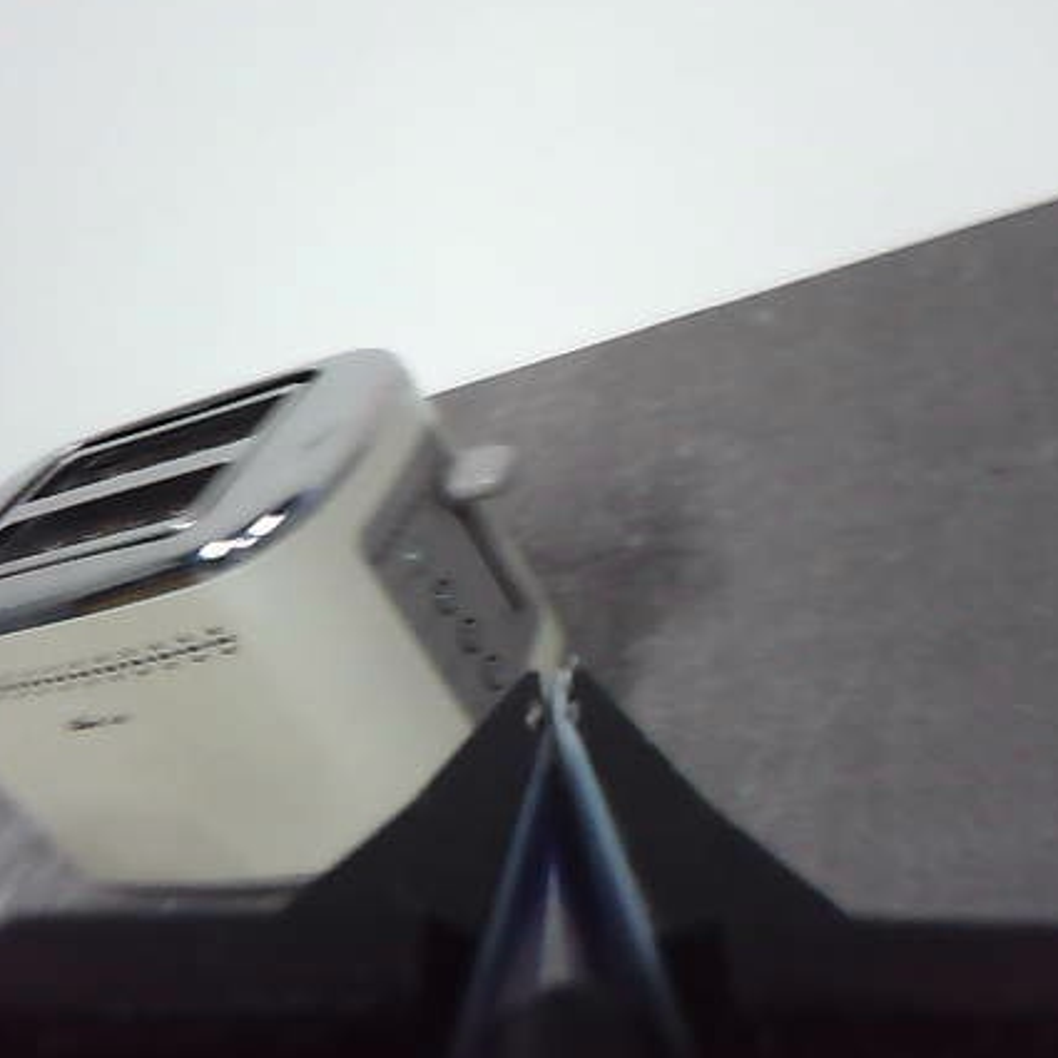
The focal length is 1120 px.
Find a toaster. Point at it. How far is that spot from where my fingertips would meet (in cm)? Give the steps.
Where the fingertips would meet: at (564, 751), depth ≈ 12.3 cm
Toaster: at (212, 636), depth ≈ 39.1 cm
Forward = object depth - fingertip depth = 39.1 - 12.3 = 26.8 cm
Right of the fingertips ≈ -12.0 cm
Down from the fingertips ≈ 2.4 cm
Total distance = √(forward² + right² + down²) = √(26.8² + (-12.0)² + 2.4²) = 29.5 cm
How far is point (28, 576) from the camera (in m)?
0.425
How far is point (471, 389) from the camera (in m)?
0.897
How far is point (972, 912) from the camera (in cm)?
35.2
